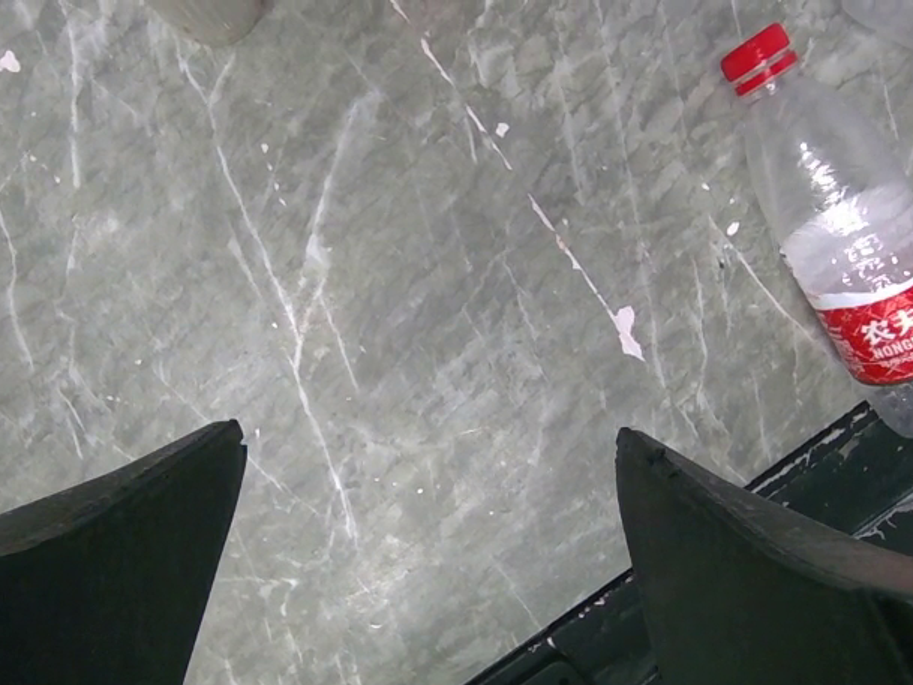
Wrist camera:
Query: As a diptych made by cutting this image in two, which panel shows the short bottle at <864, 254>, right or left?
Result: right
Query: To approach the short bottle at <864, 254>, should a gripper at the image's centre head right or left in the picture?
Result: right
